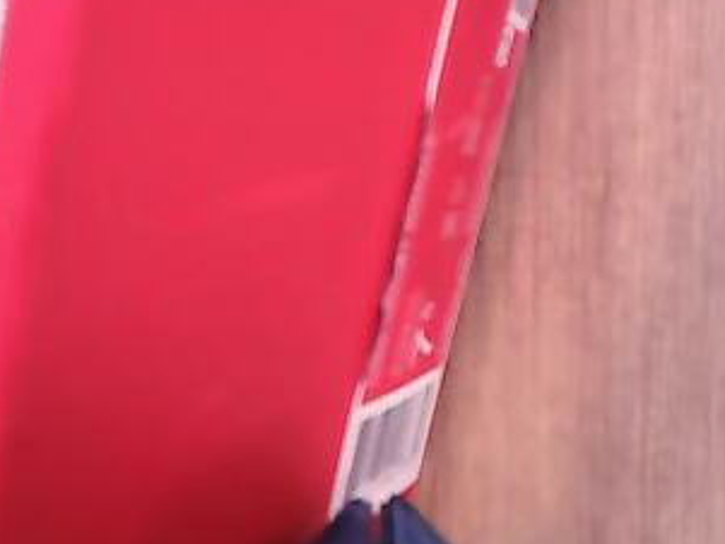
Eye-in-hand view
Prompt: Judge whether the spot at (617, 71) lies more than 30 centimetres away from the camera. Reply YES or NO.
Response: NO

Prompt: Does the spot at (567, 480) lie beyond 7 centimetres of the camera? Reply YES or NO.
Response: YES

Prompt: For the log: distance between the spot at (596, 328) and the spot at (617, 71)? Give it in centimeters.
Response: 3.9

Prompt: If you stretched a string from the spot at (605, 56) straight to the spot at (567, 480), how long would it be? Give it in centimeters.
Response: 6.6

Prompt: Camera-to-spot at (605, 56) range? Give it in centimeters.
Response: 16.7

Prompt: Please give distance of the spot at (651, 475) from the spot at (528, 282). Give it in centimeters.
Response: 3.5

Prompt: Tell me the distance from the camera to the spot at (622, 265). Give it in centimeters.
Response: 16.6

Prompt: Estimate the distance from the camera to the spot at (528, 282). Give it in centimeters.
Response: 17.2

